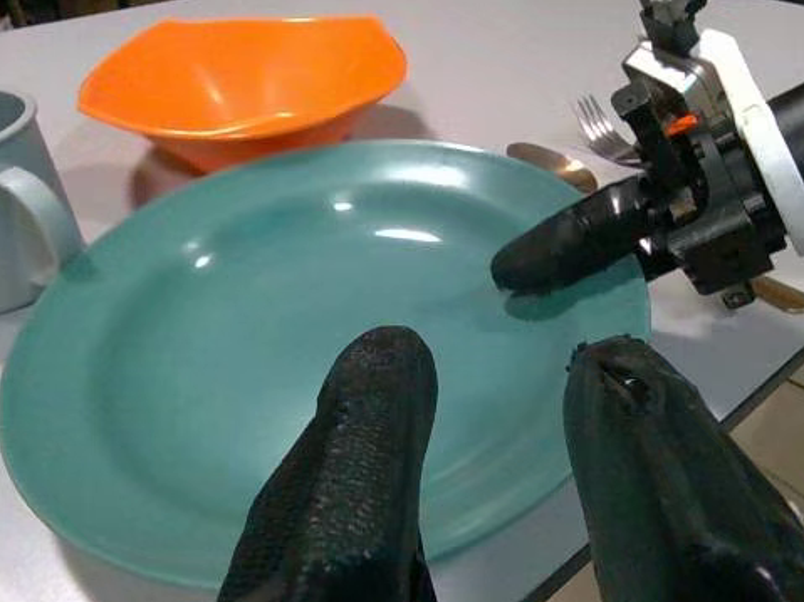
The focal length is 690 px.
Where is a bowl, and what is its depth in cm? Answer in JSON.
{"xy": [244, 79], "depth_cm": 42.4}
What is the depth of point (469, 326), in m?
0.27
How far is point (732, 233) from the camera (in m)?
0.22
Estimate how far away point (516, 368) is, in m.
0.25
